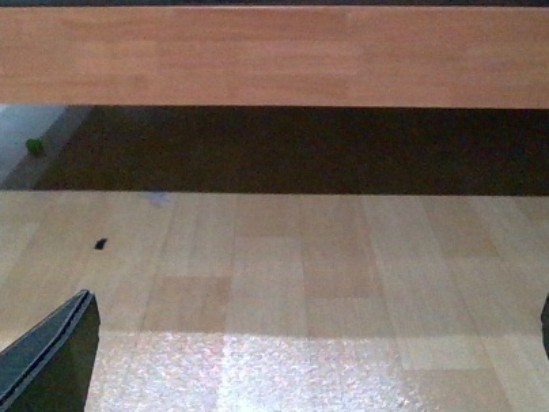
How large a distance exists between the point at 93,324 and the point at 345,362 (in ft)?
2.391

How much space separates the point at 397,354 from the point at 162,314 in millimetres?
369

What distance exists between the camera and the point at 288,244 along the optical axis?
1.028 meters

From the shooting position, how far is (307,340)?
82.4 cm

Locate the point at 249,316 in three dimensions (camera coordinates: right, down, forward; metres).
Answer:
(-0.040, 0.175, 0.866)

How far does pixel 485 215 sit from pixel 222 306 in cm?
57.7

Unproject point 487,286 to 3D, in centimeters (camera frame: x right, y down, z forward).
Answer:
(36.3, 13.7, 92.8)

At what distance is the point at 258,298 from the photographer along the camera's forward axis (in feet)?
2.962

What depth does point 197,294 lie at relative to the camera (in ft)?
3.000

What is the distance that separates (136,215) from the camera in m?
1.104

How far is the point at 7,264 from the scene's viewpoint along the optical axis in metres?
0.977

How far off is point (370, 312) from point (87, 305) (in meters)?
0.820

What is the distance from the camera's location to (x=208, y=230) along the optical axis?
1.065 meters

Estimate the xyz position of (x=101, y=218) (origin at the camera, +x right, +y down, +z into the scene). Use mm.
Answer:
(-353, 24, 1099)

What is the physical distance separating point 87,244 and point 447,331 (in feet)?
2.170

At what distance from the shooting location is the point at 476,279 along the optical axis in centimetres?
94.1

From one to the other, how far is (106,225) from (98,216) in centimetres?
4.0

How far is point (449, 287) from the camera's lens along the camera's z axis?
926 mm
